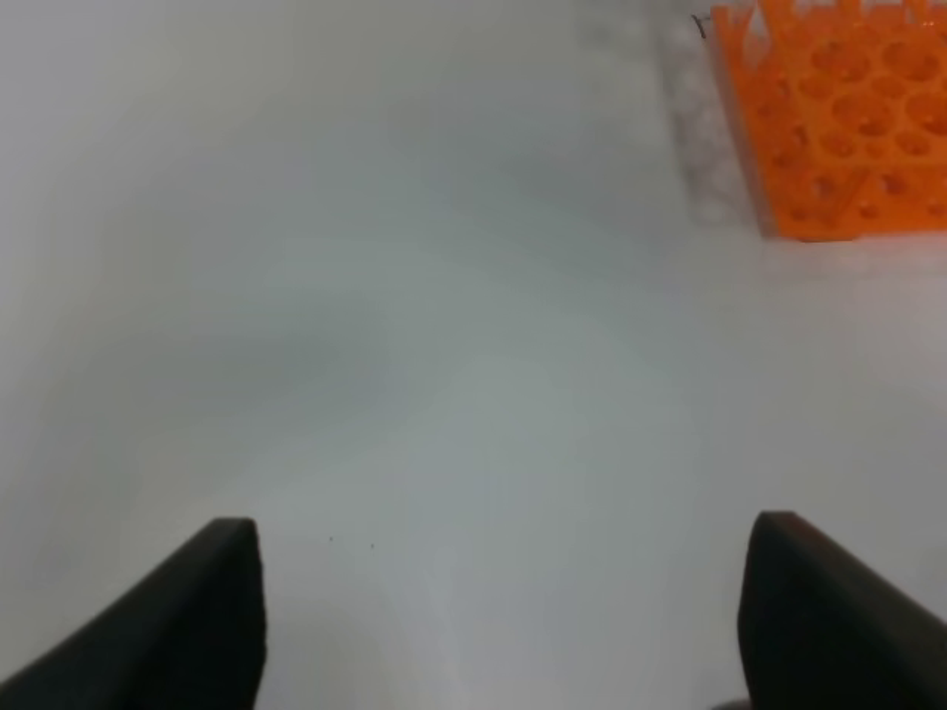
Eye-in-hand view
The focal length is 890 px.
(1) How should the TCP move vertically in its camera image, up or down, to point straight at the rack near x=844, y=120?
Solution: up
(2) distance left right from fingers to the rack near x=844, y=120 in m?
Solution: 0.165m right
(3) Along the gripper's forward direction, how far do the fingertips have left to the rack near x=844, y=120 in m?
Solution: about 0.323m
